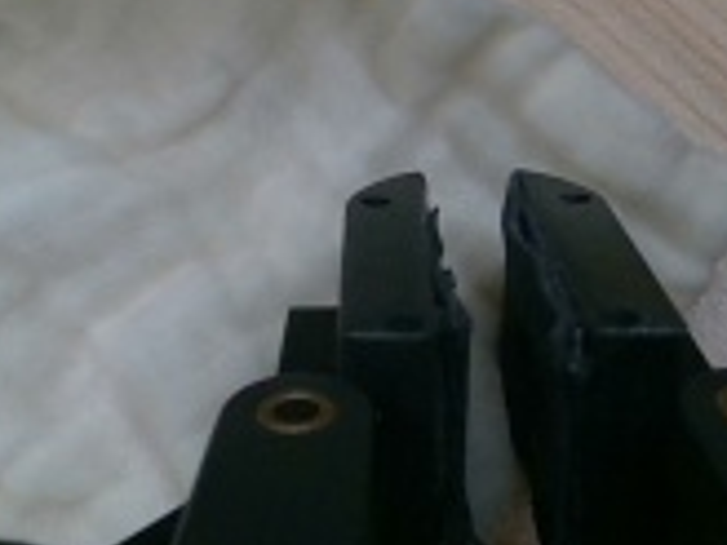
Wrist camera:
the spot at (259, 152) z-depth (inches): 4.0
the spot at (591, 494) z-depth (inches): 2.9
the spot at (618, 197) z-depth (inches): 3.9
the spot at (467, 130) z-depth (inches): 4.1
the spot at (33, 365) z-depth (inches): 3.7
the spot at (232, 223) z-depth (inches): 3.9
